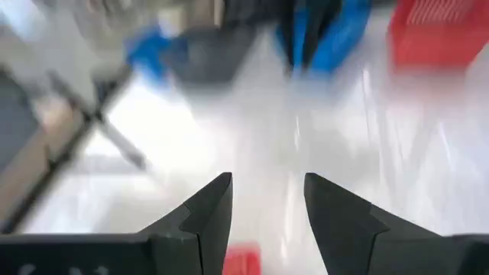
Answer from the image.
Q: Is the fingertip distance to the red basket seen at (435, 42) shorter than 20 centimeters? Return a boolean.
A: false
Q: Is the fingertip distance to the blue basket seen at (341, 37) shorter than 20 centimeters? Return a boolean.
A: false
